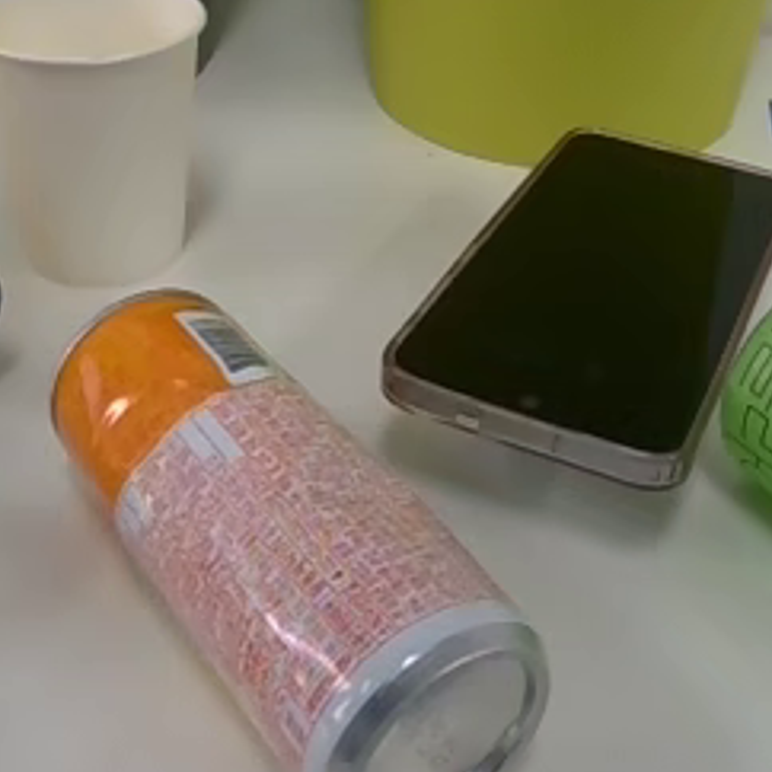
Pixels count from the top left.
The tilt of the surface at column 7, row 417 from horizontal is 0 degrees.
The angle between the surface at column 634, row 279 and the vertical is 89 degrees.
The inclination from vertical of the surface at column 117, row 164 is 11 degrees.
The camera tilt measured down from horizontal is 37 degrees.
